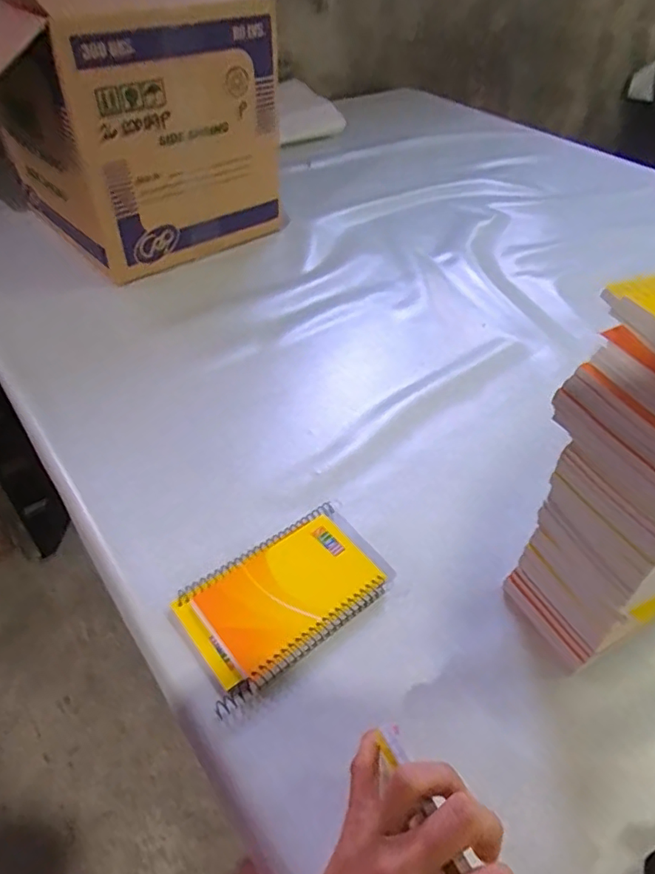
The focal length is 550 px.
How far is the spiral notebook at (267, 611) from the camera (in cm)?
43.6
